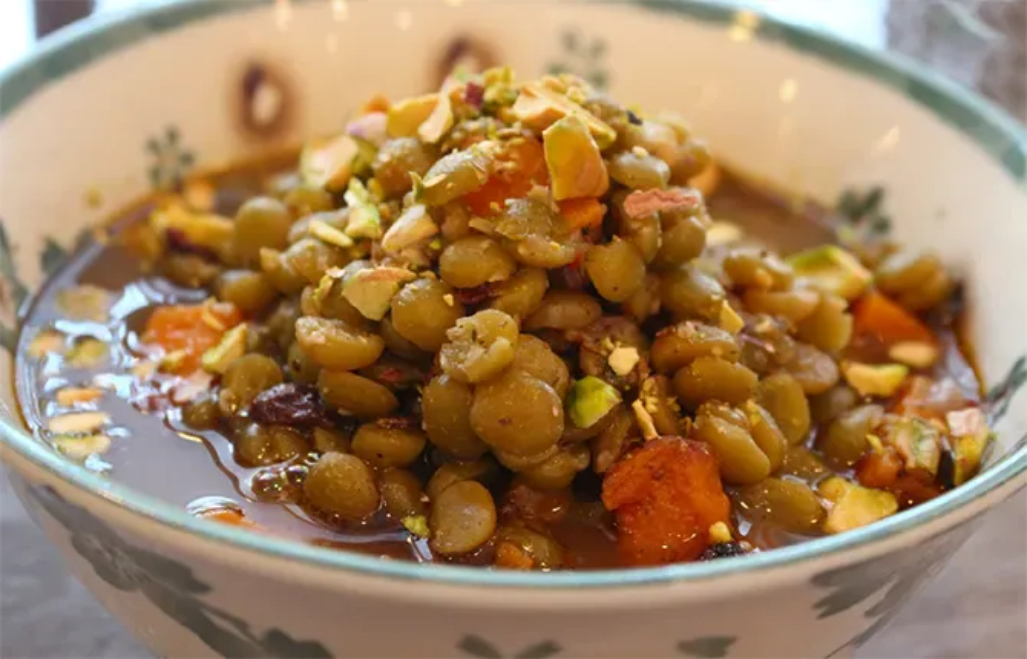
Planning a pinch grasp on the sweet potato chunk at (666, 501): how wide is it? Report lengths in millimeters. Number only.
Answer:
13
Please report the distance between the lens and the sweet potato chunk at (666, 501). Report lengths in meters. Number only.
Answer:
0.175
